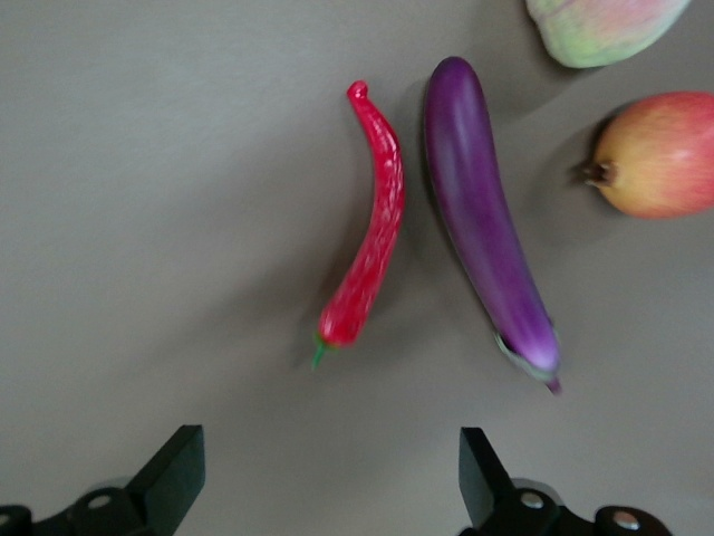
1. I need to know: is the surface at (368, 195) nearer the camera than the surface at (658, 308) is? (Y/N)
Y
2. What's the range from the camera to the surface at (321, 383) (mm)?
about 312 millimeters
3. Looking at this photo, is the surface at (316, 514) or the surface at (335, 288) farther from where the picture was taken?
the surface at (316, 514)
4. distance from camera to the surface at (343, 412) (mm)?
about 323 millimeters
